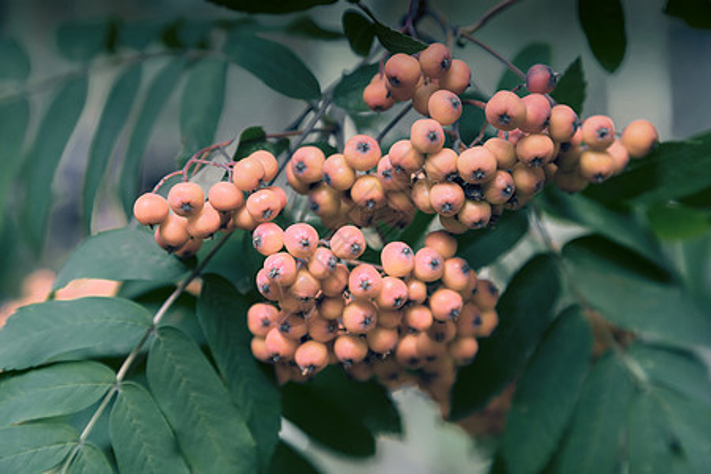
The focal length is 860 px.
Estimate the real-world distance between the orange berry @ (506, 111) and the dense berry bunch @ (368, 308). (Unit: inches) A rough figure will do. Leave out the unit.
Answer:
2
